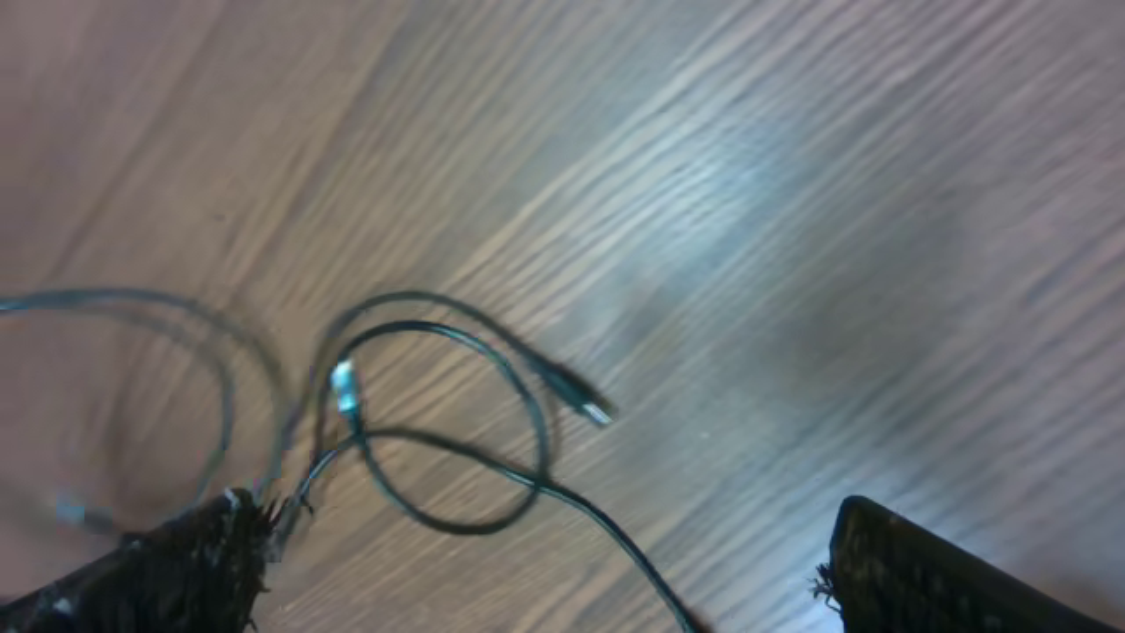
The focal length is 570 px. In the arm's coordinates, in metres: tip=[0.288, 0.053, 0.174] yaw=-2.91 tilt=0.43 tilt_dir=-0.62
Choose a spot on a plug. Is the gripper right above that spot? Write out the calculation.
Plug: at (589, 405)
Spot straight below the gripper: (671, 346)
Gap right in the picture ≈ -0.039 m
Gap up in the picture ≈ -0.031 m
Picture right, in the arm's axes = (cos(yaw), sin(yaw)) = (cos(-2.91), sin(-2.91)) = (-0.973, -0.230)
Picture up, in the arm's axes = (-sin(yaw), cos(yaw)) = (0.230, -0.973)
Move = gap right * picture right + gap up * picture up = -0.039 * (-0.973, -0.230) + (-0.031) * (0.230, -0.973) = (0.031, 0.039) m
New position = tip + move = (0.288, 0.053) + (0.031, 0.039) = (0.319, 0.092) m
Distance to move = sqrt(0.031^2 + 0.039^2) = 0.050 m
Lined up (within 0.02 m)? 0.050 >= 0.02, so no
